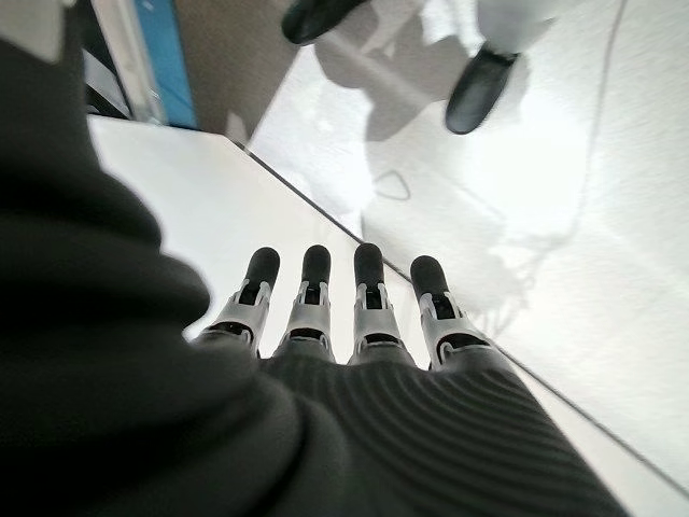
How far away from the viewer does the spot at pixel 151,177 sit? 13.0 in
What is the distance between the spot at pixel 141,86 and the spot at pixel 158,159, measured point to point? 3.8 in
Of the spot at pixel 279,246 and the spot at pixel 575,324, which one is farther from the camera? the spot at pixel 575,324
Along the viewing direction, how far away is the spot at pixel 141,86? 15.1 in
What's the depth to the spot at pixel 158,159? 14.5 in
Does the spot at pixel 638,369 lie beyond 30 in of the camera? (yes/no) no
